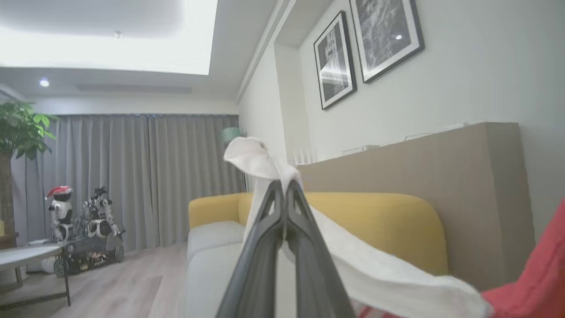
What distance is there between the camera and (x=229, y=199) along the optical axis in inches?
110.95

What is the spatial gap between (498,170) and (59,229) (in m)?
3.957

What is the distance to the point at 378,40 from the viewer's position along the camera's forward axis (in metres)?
1.280

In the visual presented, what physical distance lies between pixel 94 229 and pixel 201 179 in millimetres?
1518

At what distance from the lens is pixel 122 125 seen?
3228 millimetres

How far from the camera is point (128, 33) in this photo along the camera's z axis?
213.1cm

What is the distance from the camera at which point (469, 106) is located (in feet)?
2.958

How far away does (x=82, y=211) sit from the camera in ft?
8.762

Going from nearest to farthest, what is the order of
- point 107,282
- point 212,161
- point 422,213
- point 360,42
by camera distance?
point 422,213 → point 360,42 → point 107,282 → point 212,161

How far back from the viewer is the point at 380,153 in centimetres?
104.0

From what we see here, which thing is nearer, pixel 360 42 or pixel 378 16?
pixel 378 16

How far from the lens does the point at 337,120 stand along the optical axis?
1.752 metres

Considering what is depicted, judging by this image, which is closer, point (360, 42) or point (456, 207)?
point (456, 207)

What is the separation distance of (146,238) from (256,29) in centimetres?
319.3

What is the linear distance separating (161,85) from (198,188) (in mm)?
1673

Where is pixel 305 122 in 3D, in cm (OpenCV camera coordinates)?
(22.9, -46.1, 216.3)

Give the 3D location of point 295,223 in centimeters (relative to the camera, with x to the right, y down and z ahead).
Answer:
(0.5, 2.0, 7.8)

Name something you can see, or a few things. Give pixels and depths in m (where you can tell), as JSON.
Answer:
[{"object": "beige wall ledge", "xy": [441, 176], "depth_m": 0.787}, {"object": "white sleeve", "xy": [255, 161]}]
